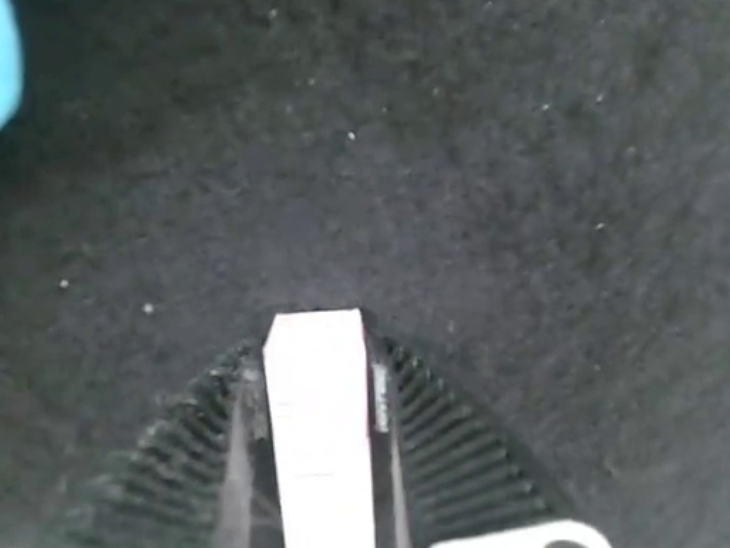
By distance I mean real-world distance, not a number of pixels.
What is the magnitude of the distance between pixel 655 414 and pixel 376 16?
4.22 inches

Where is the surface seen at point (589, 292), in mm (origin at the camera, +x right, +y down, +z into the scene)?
(47, 4, 135)

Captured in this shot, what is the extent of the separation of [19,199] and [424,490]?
81 mm

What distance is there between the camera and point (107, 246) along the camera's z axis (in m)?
0.113

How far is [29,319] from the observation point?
0.377 feet

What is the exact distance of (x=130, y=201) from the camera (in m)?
0.111

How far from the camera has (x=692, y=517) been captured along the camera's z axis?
161 millimetres

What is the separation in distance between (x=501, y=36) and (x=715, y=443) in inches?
4.30

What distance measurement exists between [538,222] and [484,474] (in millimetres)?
53

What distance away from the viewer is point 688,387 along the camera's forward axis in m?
0.149

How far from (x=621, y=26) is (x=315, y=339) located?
0.080 meters

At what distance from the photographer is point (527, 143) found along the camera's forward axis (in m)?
0.122

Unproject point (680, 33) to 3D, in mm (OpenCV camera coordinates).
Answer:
(59, -45, 121)

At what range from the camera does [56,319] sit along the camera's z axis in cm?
11.6

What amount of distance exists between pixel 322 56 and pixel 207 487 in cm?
7.2

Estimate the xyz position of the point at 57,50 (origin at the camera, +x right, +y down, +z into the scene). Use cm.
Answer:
(-4.9, -3.6, 10.3)

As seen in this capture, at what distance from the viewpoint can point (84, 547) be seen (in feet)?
0.270

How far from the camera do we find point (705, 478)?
6.22 inches
